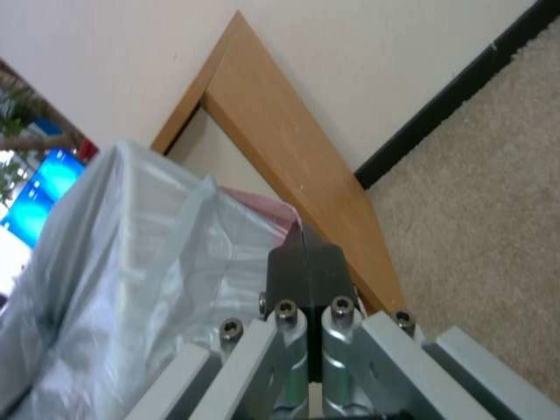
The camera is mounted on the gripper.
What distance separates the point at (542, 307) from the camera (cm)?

It's 37.7 centimeters away.

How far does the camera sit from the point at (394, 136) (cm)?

About 70.6 centimeters from the camera.

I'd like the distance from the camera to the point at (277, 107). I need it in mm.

454 millimeters from the camera.

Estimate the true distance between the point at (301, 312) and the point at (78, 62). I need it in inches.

About 28.8 inches.

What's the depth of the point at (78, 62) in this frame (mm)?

Its depth is about 608 millimeters.

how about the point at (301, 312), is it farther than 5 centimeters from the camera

yes

